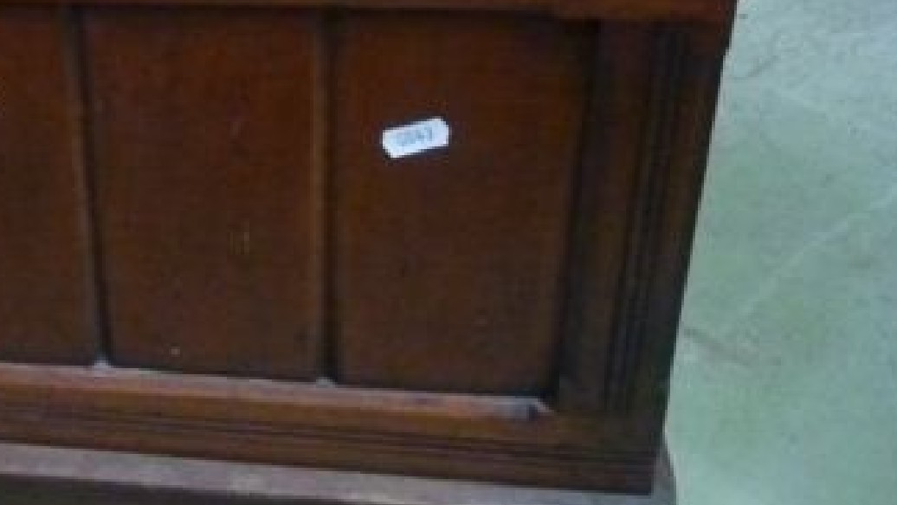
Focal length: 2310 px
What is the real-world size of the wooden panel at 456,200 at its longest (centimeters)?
approx. 14.5 centimeters
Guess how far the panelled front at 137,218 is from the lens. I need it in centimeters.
approx. 92.9 centimeters
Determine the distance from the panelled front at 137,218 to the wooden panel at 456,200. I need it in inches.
approx. 5.0 inches
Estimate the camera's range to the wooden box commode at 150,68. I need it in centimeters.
approx. 89.6 centimeters
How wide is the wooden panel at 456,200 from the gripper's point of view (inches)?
approx. 3.6 inches
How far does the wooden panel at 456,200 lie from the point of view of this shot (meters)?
approx. 0.901 meters
